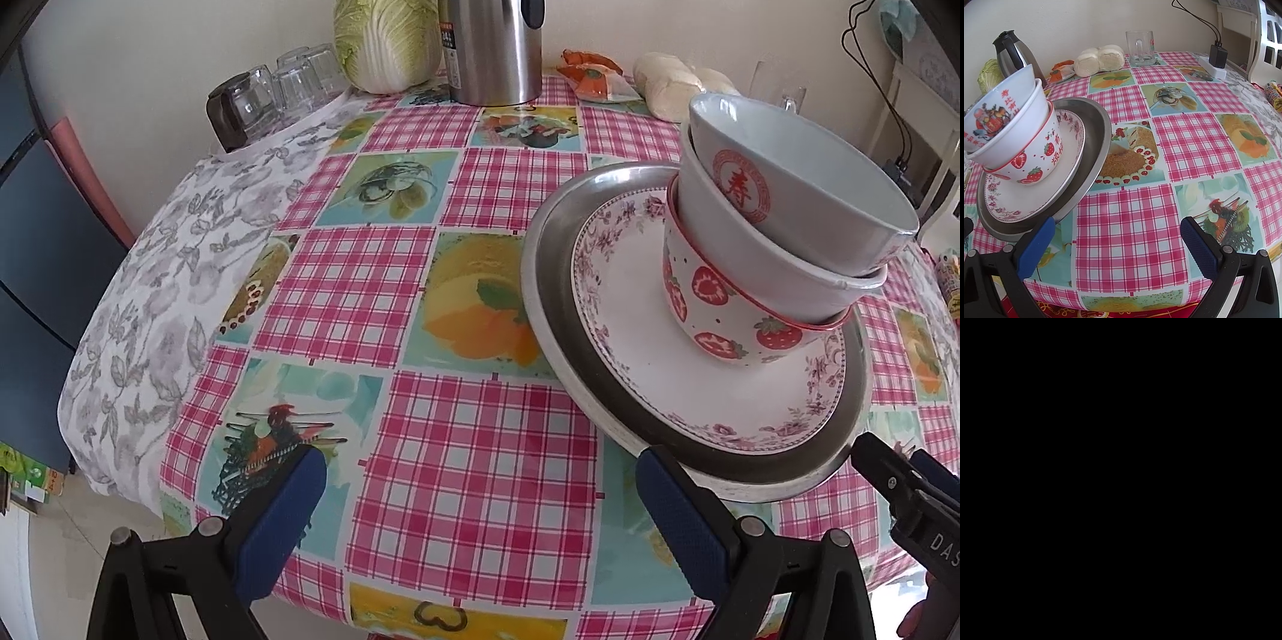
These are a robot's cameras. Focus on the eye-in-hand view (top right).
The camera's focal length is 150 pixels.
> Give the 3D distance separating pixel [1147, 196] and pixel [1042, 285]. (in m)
Straight line: 0.179m.
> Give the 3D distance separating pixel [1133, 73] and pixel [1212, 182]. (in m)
Straight line: 0.330m.
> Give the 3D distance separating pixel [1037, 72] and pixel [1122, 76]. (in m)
Straight line: 0.298m.
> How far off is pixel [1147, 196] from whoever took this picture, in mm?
I'd estimate 176mm.
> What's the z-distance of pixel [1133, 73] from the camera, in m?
0.357m.
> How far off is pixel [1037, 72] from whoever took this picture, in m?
0.387m from the camera.
